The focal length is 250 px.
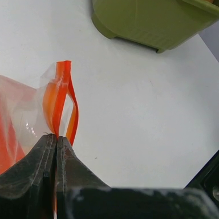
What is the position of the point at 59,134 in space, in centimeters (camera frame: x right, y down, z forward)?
(-3.2, 1.6, 15.3)

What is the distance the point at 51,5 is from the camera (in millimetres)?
505

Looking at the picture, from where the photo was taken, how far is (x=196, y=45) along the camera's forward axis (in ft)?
2.483

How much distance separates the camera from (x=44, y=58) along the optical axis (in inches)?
17.48

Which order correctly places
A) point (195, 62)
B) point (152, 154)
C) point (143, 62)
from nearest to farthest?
point (152, 154) → point (143, 62) → point (195, 62)

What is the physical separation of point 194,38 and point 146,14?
0.333m

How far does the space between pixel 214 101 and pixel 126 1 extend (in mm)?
369

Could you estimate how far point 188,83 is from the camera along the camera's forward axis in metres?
0.660

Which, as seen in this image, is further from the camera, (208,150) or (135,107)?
(208,150)

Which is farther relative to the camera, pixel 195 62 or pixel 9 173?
pixel 195 62

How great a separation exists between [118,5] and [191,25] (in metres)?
0.157

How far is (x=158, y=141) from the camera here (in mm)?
524

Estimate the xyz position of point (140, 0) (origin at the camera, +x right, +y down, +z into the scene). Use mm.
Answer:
(53, -194, 456)

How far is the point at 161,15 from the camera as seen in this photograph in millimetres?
488

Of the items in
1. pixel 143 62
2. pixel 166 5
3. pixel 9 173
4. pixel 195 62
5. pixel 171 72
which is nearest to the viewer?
pixel 9 173

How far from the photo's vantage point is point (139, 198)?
0.112 feet

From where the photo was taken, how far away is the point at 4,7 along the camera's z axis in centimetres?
43.8

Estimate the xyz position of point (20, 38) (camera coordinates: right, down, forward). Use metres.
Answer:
(-0.162, -0.130, 0.432)

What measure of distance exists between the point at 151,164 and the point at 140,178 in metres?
0.041

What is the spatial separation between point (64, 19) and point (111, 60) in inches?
5.15

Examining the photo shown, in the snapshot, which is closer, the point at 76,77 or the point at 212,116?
the point at 76,77

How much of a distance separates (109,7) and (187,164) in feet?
1.176

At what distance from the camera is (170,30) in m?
0.537
